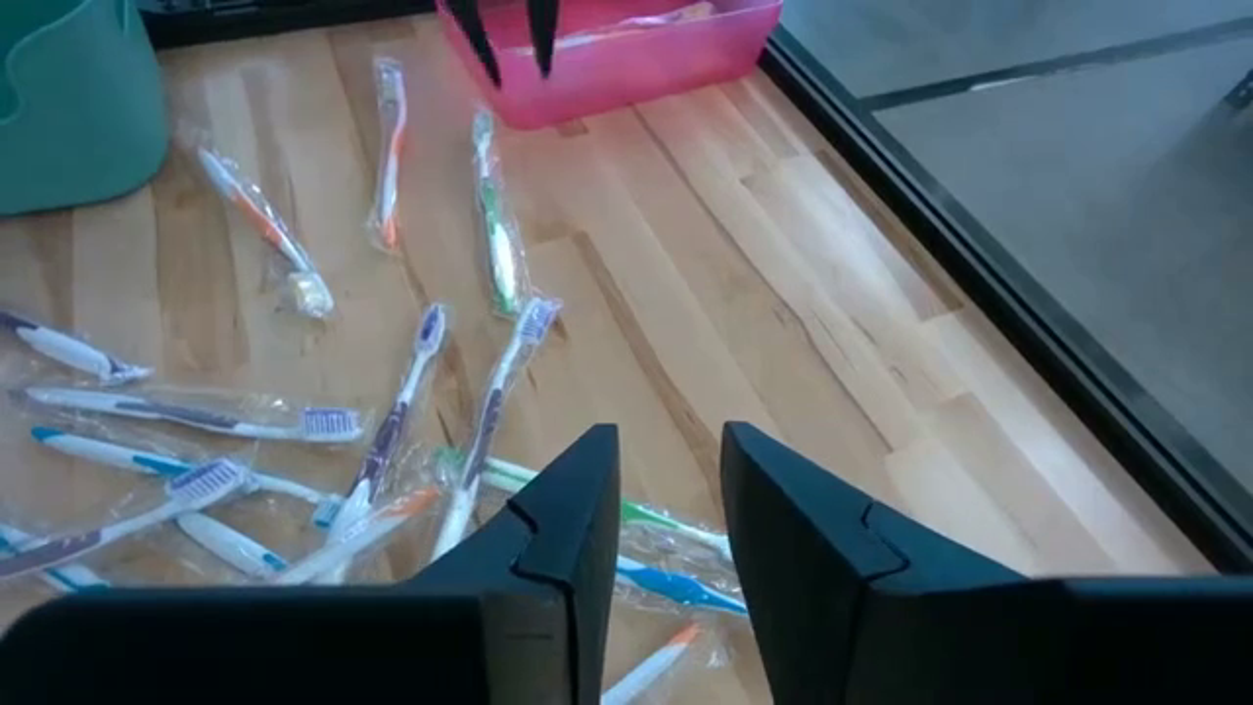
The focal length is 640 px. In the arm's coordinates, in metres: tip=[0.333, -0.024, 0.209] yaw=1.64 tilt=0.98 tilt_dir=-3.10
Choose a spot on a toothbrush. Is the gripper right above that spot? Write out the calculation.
Toothbrush: at (49, 341)
Where the gripper would land: (626, 668)
Offset right in the picture ~ -0.314 m
Offset up in the picture ~ 0.152 m
Picture right, in the arm's axes = (cos(yaw), sin(yaw)) = (cos(1.64), sin(1.64)) = (-0.069, 0.998)
Picture up, in the arm's axes = (-sin(yaw), cos(yaw)) = (-0.998, -0.069)
Move = offset right * picture right + offset up * picture up = -0.314 * (-0.069, 0.998) + 0.152 * (-0.998, -0.069) = (-0.130, -0.324) m
Goal = tip + move = (0.333, -0.024) + (-0.130, -0.324) = (0.203, -0.348) m
Distance to move = sqrt((-0.130)**2 + (-0.324)**2) = 0.349 m
Lined up (within 0.02 m)? 0.349 >= 0.02, so no
